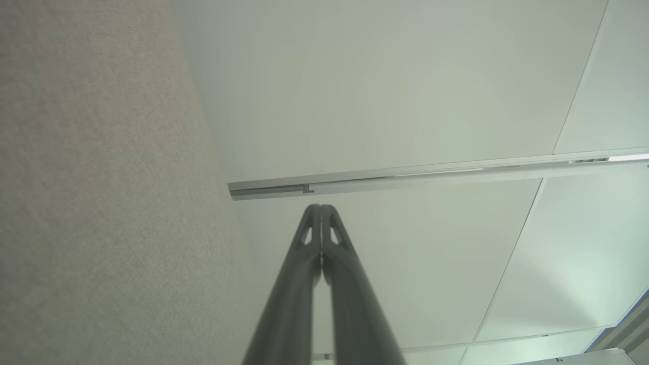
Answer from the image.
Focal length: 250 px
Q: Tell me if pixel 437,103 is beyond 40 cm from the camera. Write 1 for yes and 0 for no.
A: 1
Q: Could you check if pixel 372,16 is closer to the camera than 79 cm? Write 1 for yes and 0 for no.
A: 1
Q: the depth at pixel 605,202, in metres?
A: 0.852 m
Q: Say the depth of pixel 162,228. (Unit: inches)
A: 9.1 in
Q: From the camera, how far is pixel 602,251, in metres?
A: 0.987 m
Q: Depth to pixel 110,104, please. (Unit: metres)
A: 0.184 m
